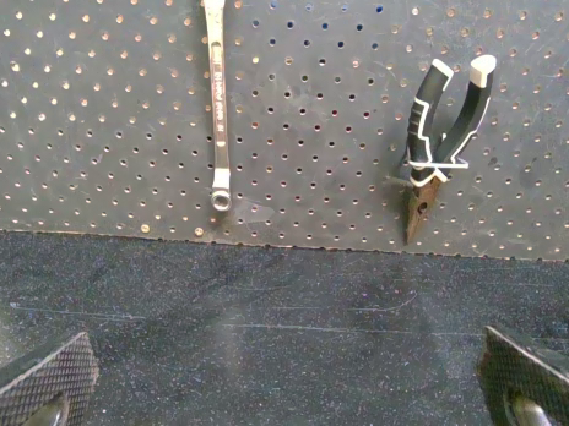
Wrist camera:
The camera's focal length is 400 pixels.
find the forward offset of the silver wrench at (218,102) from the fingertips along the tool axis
Something like 9.5in.
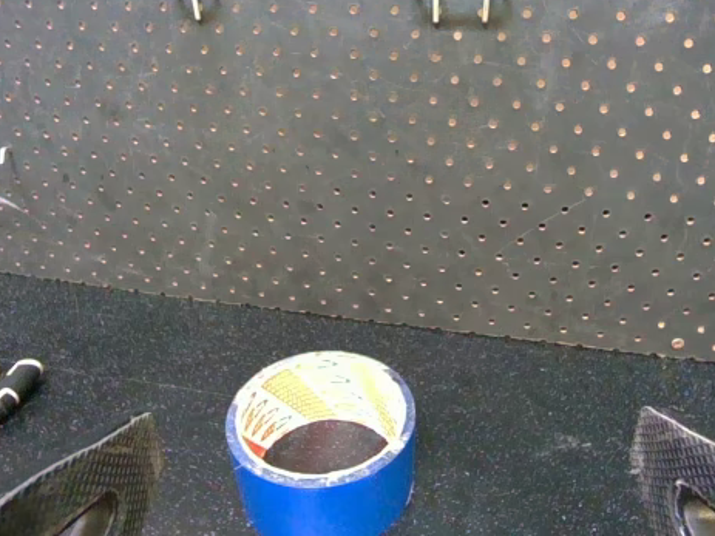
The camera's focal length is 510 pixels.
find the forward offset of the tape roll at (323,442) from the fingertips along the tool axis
Something like 5.4in.
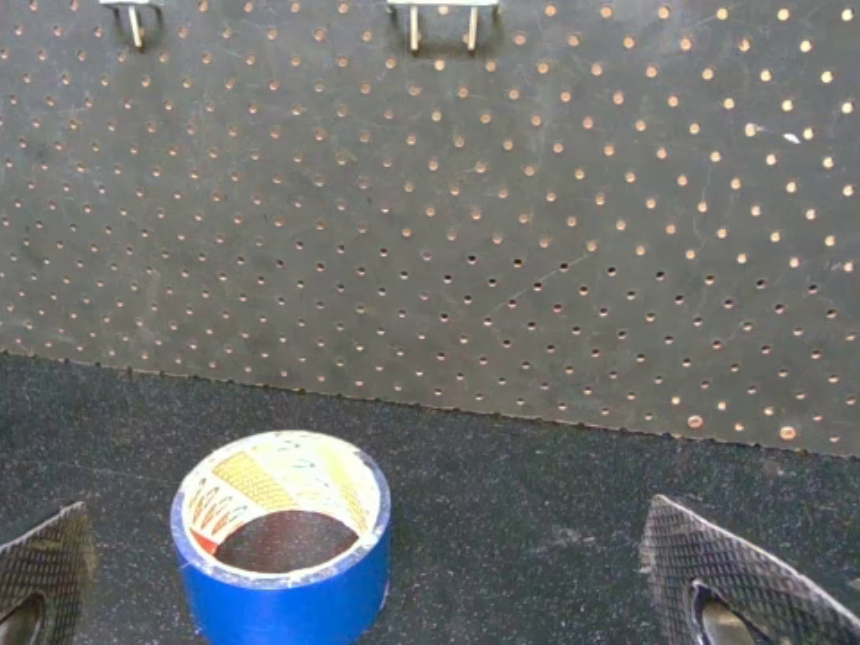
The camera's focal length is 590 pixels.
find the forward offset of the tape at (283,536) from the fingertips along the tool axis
Something like 5.4in.
